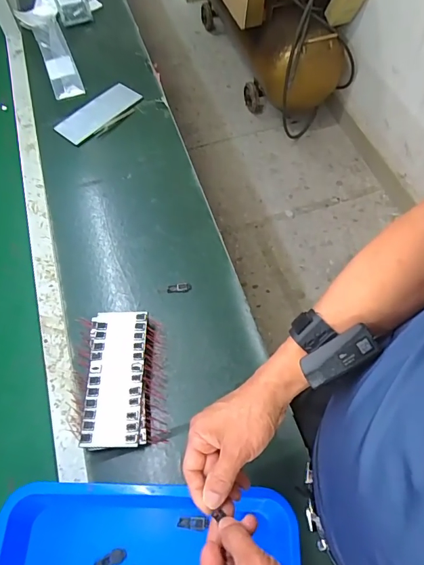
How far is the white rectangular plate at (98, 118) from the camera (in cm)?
89.1
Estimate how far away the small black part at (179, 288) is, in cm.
68.8
